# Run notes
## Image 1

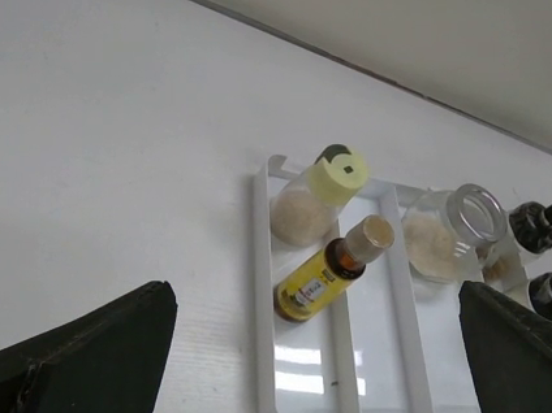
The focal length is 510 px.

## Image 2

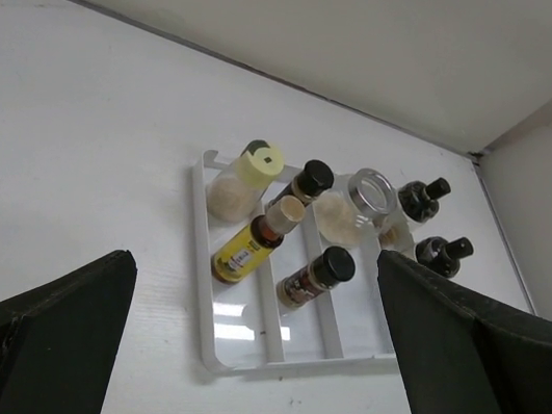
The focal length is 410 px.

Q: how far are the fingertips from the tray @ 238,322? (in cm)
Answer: ~32.3 cm
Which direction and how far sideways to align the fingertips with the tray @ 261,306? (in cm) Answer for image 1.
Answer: 5.8 cm left
